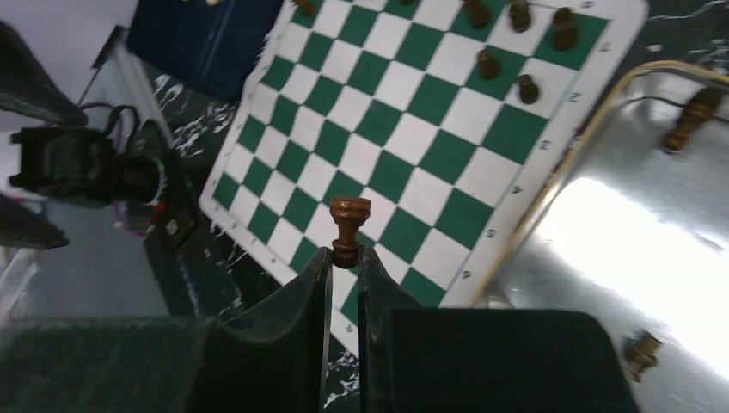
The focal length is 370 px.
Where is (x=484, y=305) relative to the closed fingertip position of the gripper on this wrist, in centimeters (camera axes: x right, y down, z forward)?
(9.6, 5.3, 12.6)

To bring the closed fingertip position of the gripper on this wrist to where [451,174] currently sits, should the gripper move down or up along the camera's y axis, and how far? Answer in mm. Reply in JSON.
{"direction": "up", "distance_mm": 46}

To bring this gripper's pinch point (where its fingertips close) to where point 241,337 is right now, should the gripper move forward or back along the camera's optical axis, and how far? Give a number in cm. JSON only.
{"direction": "back", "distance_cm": 10.6}

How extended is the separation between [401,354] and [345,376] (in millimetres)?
329

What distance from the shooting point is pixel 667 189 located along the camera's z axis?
0.735 ft

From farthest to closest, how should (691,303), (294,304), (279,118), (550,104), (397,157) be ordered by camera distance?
(279,118) > (397,157) > (550,104) > (691,303) > (294,304)

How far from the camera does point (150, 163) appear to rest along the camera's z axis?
47.3 centimetres

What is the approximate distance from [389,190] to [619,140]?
0.556 feet

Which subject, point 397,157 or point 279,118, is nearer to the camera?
point 397,157

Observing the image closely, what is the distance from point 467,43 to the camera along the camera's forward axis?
0.985 feet

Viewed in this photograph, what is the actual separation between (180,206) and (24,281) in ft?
1.743

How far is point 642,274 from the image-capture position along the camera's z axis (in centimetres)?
22.7

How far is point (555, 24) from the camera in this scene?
240mm

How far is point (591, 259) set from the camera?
242 millimetres

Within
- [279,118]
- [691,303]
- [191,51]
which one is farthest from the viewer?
[191,51]

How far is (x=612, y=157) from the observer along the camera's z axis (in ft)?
0.788

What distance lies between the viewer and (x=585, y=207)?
9.67 inches

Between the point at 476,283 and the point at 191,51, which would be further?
the point at 191,51

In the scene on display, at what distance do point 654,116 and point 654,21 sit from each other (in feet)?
0.208

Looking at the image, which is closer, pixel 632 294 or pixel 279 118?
pixel 632 294

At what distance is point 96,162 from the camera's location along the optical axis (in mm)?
399

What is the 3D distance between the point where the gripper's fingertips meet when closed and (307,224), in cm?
22.4

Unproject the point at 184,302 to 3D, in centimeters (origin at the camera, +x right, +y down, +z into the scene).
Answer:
(-22.5, 11.4, 46.1)

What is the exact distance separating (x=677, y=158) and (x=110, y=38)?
2.615ft

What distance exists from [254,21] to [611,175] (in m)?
0.380

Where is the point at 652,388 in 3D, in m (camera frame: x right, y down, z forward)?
(0.171, 0.106, 0.219)

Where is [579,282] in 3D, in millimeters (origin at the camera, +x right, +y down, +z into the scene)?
(141, 48, 243)
